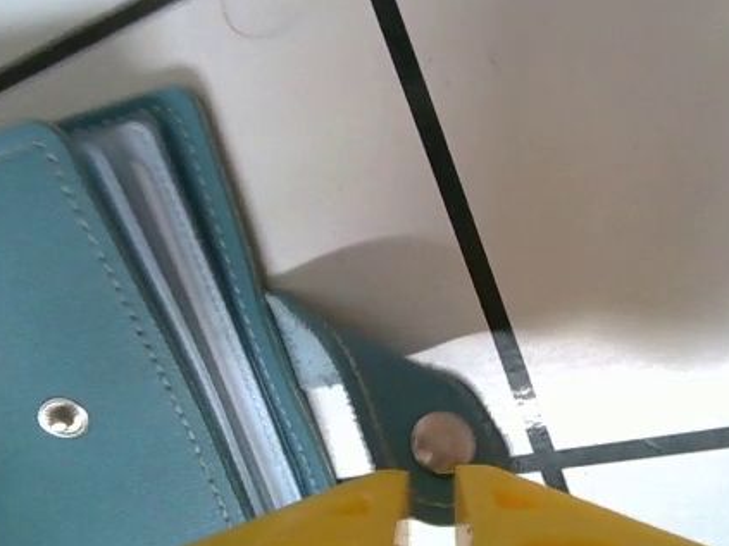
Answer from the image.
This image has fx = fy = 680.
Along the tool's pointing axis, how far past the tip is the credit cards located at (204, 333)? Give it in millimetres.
About 38 millimetres.
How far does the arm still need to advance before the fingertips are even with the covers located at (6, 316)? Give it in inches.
About 1.4 inches.
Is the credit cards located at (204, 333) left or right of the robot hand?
Left.
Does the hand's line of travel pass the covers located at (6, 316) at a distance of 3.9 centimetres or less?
No.
